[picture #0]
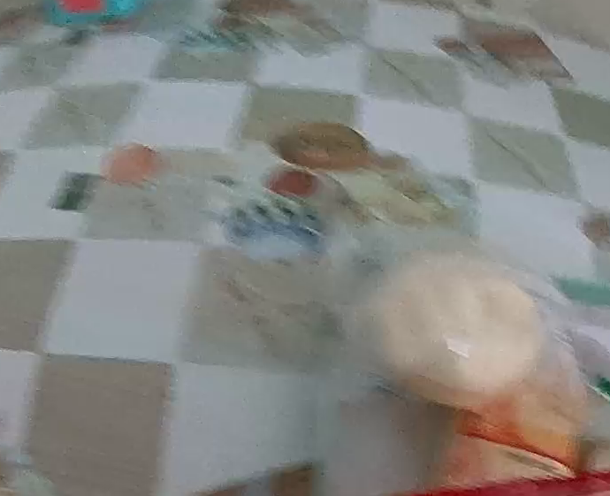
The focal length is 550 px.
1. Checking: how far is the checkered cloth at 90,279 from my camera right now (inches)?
9.7 inches
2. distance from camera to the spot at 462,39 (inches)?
15.0 inches
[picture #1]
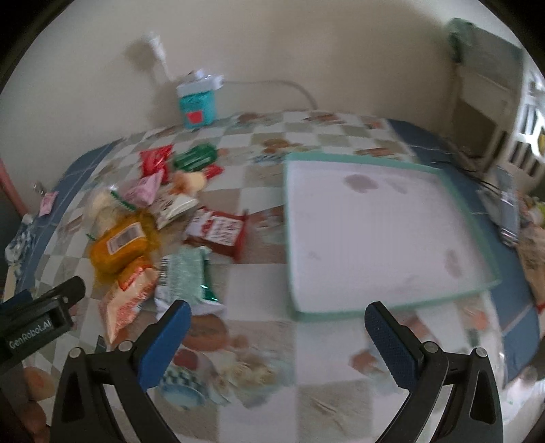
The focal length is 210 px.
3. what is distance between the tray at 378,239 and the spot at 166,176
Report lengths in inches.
13.5 inches
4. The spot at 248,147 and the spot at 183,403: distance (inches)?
15.9 inches
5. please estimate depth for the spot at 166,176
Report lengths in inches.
12.3 inches
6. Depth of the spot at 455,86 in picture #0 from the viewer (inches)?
13.5 inches
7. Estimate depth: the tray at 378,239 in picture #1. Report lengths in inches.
9.2 inches
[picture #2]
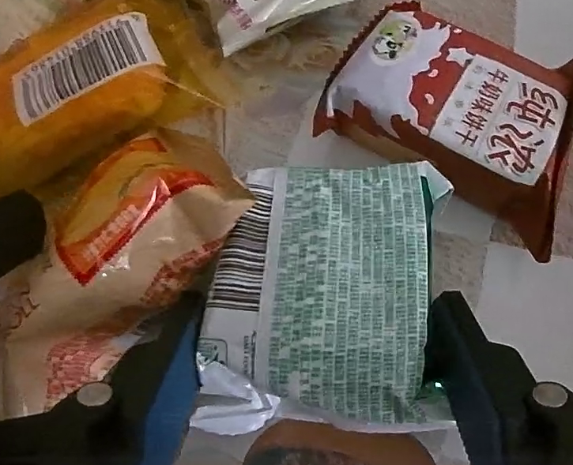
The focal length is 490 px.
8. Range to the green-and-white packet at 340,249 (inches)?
4.4 inches
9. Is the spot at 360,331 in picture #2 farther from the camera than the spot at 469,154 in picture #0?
No
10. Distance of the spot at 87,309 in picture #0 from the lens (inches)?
9.3 inches
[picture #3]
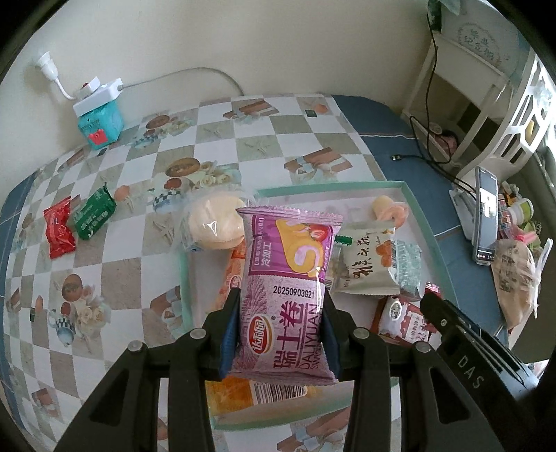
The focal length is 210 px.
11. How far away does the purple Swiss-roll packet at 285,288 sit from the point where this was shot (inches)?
3.8 inches
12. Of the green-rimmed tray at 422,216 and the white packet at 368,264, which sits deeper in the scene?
The green-rimmed tray
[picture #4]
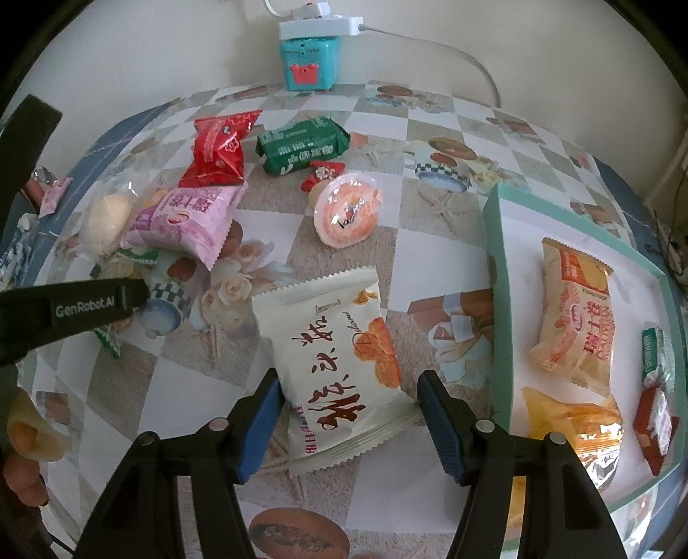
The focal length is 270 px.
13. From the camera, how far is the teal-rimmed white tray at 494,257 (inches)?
6.0 inches
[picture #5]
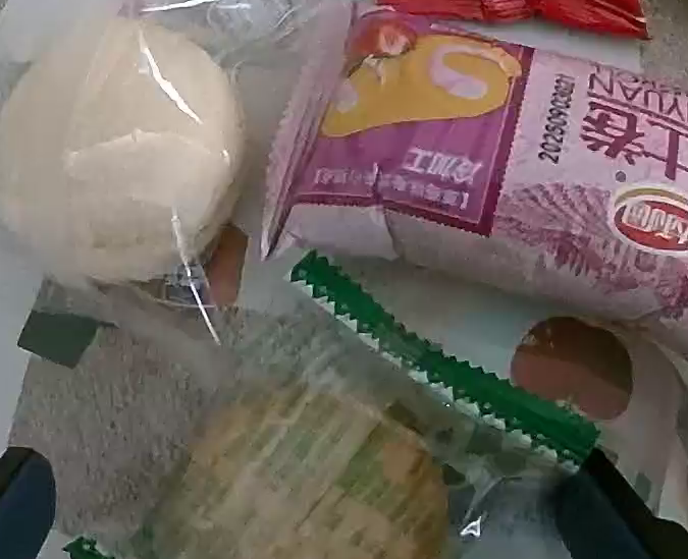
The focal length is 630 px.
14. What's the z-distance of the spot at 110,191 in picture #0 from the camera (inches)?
10.9 inches
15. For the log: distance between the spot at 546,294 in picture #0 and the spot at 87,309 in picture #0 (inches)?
7.6 inches
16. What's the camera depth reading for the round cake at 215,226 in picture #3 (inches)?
6.6 inches
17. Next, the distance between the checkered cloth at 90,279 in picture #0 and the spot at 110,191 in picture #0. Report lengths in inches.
2.2 inches
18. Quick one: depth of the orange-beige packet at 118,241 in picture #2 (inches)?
4.4 inches
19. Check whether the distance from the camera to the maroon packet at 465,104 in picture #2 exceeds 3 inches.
Yes
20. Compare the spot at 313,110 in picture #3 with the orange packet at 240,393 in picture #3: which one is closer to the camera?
The orange packet at 240,393 in picture #3
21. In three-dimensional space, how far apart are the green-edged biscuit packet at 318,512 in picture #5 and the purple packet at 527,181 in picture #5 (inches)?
2.5 inches
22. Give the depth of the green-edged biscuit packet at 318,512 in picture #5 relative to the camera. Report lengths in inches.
3.7 inches
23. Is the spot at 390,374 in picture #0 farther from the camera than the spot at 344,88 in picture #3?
No
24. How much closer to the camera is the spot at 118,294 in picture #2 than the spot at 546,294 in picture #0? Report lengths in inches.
2.2 inches
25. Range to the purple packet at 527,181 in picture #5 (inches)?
3.9 inches
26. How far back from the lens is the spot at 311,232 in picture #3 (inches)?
4.4 inches
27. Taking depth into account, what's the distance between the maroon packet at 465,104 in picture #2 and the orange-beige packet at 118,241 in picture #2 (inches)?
3.8 inches
